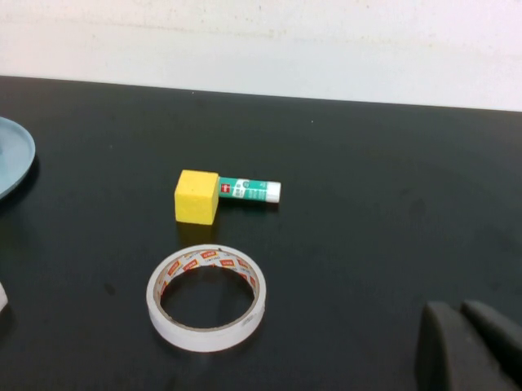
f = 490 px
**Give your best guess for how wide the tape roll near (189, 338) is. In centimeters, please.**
About 9.5 cm

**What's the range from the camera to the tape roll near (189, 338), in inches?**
About 14.8 in

